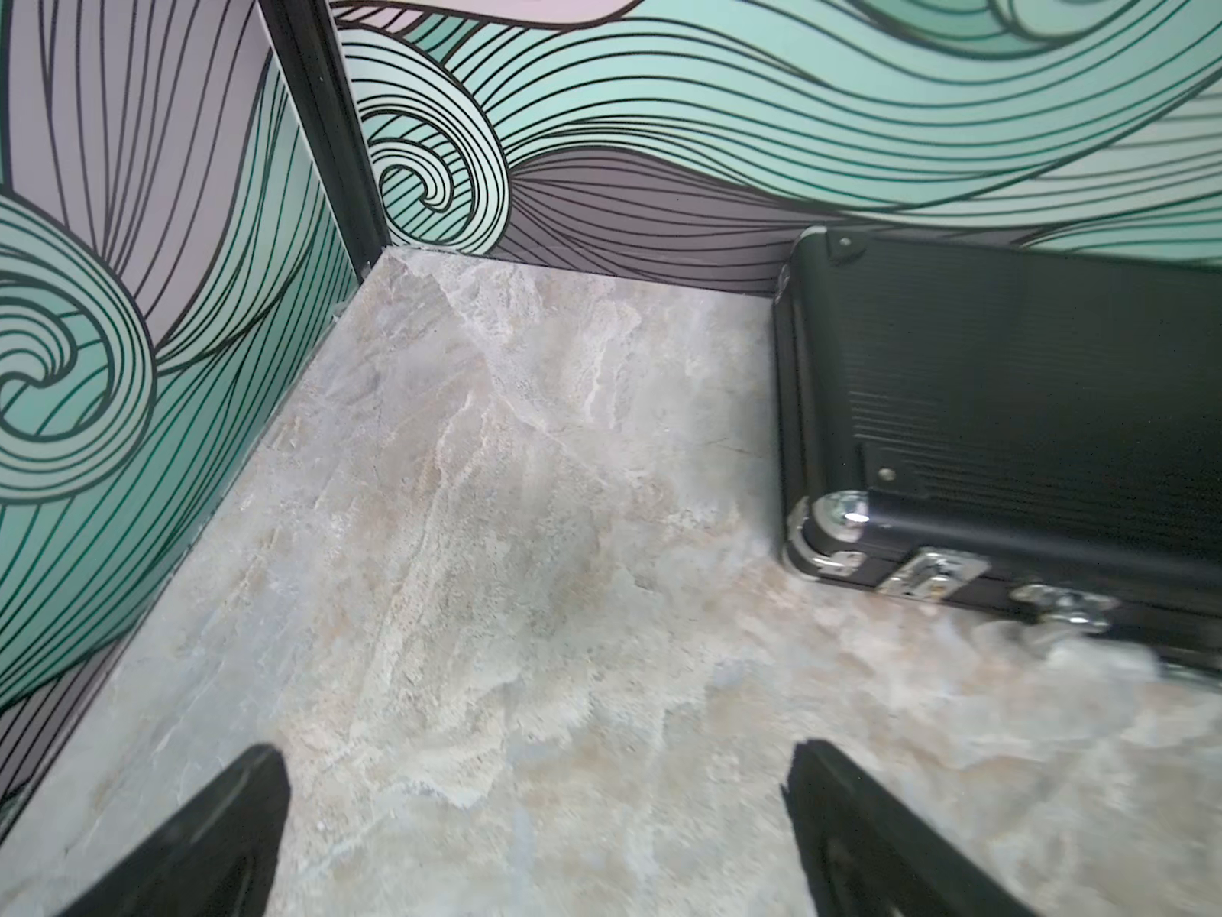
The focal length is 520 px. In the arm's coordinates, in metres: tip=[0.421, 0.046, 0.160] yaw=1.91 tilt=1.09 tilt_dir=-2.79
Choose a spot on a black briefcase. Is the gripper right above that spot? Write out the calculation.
Black briefcase: at (1028, 413)
Going straight down, the gripper lands at: (549, 818)
Error right in the picture ≈ 0.224 m
Error up in the picture ≈ 0.143 m
Picture right, in the arm's axes = (cos(yaw), sin(yaw)) = (cos(1.91), sin(1.91)) = (-0.333, 0.943)
Picture up, in the arm's axes = (-sin(yaw), cos(yaw)) = (-0.943, -0.333)
Move = error right * picture right + error up * picture up = 0.224 * (-0.333, 0.943) + 0.143 * (-0.943, -0.333) = (-0.209, 0.164) m
Target = tip + move = (0.421, 0.046) + (-0.209, 0.164) = (0.212, 0.210) m
Distance to move = sqrt((-0.209)^2 + 0.164^2) = 0.266 m
Lined up (within 0.02 m)? 0.266 >= 0.02, so no
